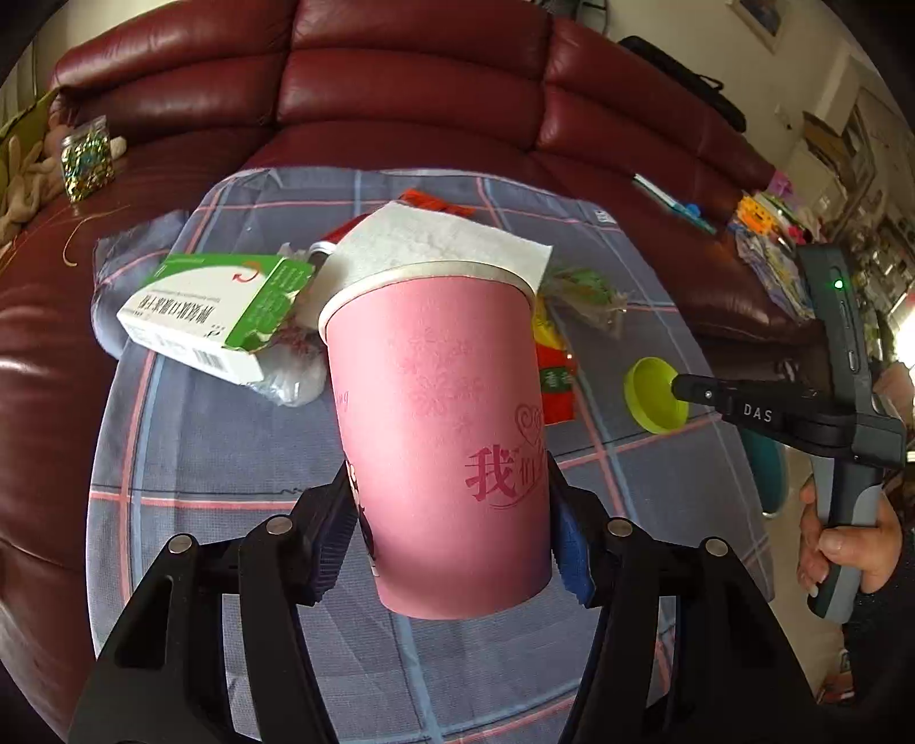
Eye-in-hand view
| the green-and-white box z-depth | 0.175m |
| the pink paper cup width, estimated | 0.054m |
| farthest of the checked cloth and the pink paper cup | The checked cloth |
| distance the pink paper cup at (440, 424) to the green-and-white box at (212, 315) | 0.174m |
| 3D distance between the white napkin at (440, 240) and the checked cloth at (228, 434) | 0.194m |
